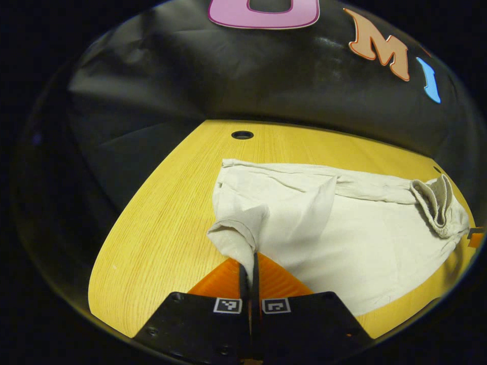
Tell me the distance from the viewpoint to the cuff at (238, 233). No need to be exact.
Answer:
5 inches
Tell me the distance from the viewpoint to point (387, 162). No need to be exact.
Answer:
13 inches
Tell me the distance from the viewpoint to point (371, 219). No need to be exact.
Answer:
6 inches
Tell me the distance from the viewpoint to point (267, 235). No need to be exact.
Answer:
6 inches
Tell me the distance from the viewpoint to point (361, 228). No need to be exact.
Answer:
6 inches
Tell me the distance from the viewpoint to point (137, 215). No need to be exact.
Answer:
7 inches
